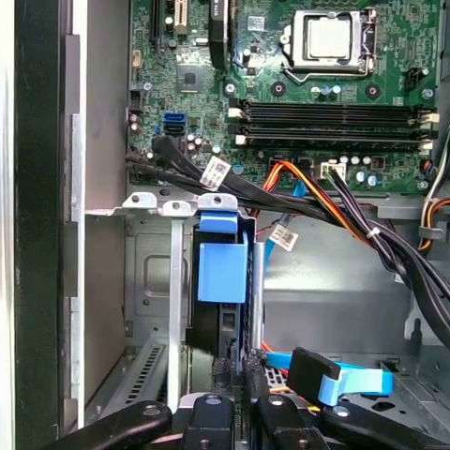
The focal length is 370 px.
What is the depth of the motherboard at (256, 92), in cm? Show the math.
Physical size ~ 24.2 cm
Endpoints: (131, 89), (434, 97)
Size in pixels = sqrt((434 - 131)**2 + (97 - 89)**2) = 303 px
Depth = focal length * physical size / size in pixels = 370 * 24.2 / 303 = 29.6 cm
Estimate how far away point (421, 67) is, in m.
0.29
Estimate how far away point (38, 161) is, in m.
0.14
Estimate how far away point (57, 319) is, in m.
0.15
